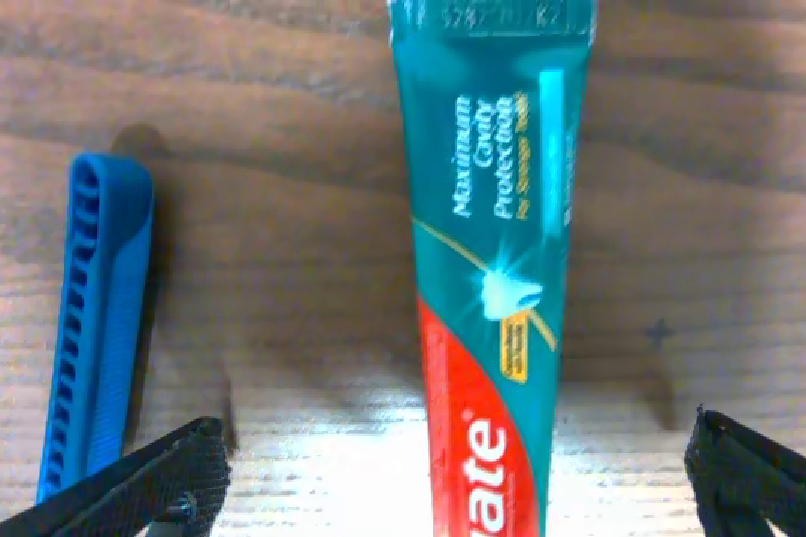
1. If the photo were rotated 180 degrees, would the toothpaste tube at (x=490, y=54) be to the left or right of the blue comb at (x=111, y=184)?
left
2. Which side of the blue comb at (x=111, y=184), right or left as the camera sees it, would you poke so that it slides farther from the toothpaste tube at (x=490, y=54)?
right
